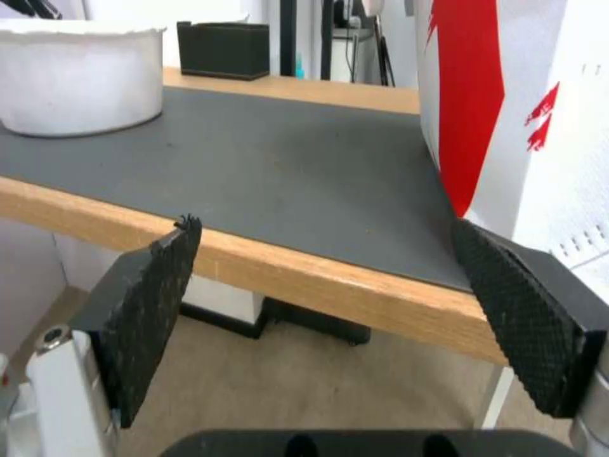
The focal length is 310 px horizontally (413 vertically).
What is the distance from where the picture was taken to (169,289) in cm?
10.5

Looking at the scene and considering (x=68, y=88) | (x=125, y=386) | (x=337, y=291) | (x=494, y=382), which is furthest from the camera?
(x=494, y=382)

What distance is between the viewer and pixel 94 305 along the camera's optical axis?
8.1 centimetres

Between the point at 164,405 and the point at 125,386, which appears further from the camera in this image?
the point at 164,405

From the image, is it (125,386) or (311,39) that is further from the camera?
(311,39)

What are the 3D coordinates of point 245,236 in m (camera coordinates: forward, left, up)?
(0.253, 0.050, -0.007)

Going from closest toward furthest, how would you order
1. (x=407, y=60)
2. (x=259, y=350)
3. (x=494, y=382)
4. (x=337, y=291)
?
(x=337, y=291) < (x=494, y=382) < (x=259, y=350) < (x=407, y=60)

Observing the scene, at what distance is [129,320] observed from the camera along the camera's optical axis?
0.08 meters

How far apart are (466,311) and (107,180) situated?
13.30 inches

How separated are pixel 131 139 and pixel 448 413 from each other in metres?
1.07

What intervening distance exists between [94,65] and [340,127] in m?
0.32

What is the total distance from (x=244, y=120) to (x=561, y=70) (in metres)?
0.40

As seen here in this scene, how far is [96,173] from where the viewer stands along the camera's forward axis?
32.1cm

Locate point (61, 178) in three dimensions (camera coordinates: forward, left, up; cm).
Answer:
(31.3, 25.0, 3.6)

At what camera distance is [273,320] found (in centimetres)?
130.0

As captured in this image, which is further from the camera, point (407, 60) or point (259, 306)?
point (407, 60)

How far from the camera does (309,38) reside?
1378mm

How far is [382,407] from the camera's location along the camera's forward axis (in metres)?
1.02

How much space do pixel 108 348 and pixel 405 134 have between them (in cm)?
44.0

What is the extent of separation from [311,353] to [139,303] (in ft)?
3.76

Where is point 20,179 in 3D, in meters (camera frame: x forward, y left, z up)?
(0.309, 0.289, 0.035)

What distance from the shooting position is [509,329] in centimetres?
9.6

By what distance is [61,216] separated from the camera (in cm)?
29.8
